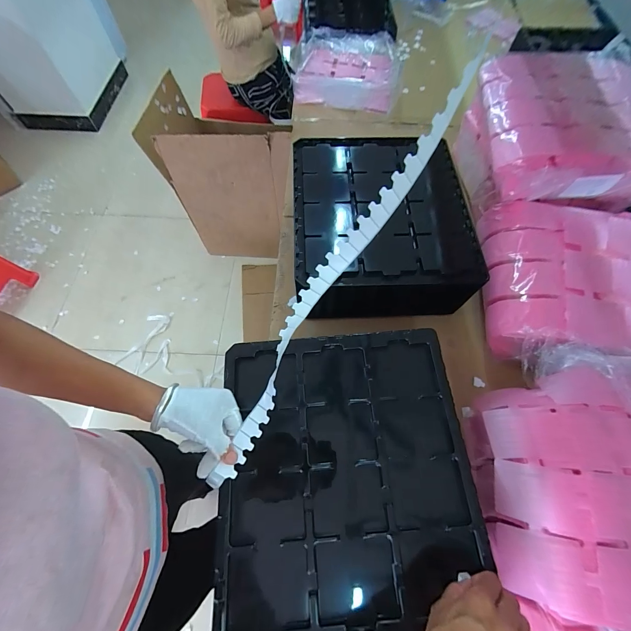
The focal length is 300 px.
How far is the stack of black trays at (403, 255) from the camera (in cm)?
66.4
